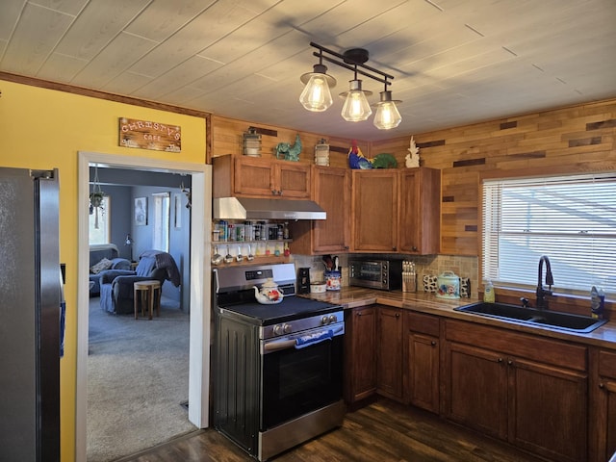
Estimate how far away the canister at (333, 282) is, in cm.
387.1
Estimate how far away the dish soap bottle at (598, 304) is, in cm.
280.7
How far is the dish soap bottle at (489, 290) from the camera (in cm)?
336.1
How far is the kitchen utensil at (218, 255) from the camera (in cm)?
324.0
